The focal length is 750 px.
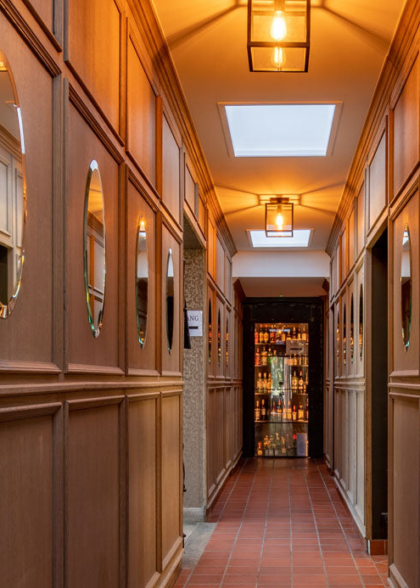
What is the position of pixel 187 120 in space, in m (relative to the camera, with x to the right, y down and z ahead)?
(-0.16, -1.24, 5.50)

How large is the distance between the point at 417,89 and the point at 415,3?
1.27 feet

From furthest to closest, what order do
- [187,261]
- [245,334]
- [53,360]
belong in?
[245,334] → [187,261] → [53,360]

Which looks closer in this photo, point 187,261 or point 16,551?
point 16,551

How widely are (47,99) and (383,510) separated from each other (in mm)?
4152

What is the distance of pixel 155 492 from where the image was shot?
417 centimetres

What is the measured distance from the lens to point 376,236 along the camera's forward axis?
17.1ft

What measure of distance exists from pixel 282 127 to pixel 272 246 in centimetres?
469

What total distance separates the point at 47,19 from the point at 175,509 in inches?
135

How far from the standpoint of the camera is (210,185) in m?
7.36

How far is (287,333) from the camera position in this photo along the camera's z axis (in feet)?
44.0

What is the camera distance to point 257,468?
1131 cm

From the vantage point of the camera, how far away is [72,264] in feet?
8.52

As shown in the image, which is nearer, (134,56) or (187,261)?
(134,56)

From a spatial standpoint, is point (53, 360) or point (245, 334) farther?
point (245, 334)

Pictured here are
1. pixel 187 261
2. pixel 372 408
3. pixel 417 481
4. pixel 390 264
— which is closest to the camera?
pixel 417 481

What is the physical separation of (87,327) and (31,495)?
2.63ft

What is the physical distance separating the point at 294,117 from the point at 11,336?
15.4ft

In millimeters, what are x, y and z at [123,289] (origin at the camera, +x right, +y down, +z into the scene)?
(-383, -16, 3377)

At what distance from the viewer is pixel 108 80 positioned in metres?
3.18

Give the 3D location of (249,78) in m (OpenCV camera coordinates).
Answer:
(0.25, -1.34, 4.78)

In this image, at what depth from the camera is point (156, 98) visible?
438 centimetres

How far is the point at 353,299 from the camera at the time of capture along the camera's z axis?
6991mm
